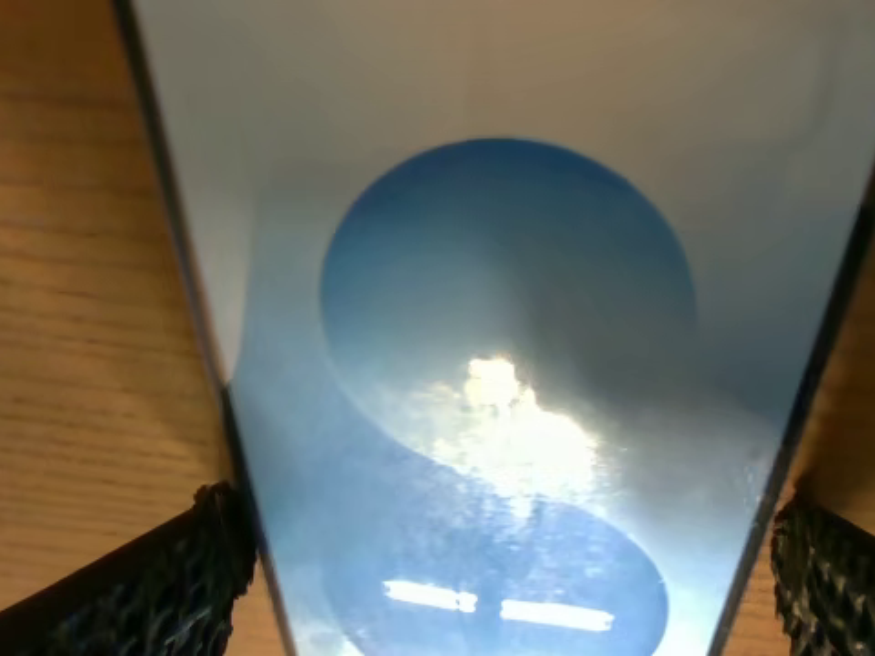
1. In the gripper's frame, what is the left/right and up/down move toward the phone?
Right by 0.1in and up by 2.2in
